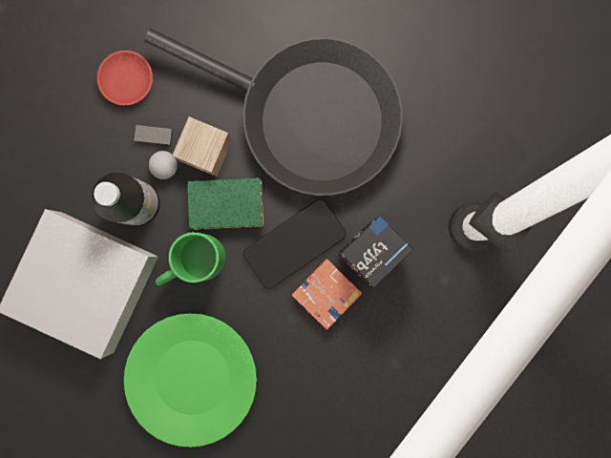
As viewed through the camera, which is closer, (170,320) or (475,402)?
(475,402)

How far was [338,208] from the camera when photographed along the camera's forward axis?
42.66 inches

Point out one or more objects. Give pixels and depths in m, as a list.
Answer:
- ball (162, 164): 1.044 m
- bottle (125, 199): 0.937 m

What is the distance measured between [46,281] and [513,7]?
827 mm

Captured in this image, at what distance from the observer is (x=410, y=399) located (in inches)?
42.21

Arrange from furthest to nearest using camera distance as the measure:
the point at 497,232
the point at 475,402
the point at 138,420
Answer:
the point at 138,420 → the point at 497,232 → the point at 475,402

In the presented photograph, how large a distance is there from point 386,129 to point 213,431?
53.2 cm

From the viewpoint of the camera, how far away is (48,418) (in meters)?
1.071

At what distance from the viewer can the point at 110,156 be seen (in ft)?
3.565

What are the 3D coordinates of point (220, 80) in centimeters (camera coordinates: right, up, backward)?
(-13.4, 23.3, -109.1)

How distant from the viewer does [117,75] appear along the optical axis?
1.087 meters

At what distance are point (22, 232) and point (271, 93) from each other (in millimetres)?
444

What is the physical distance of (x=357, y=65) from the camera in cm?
107.5

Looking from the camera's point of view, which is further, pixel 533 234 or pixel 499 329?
pixel 533 234

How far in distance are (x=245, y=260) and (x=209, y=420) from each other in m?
0.249

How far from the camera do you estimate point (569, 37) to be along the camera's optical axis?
1094 mm

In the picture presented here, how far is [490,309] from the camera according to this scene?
3.535 ft

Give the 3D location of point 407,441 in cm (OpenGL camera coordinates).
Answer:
(9.0, -18.9, -61.8)
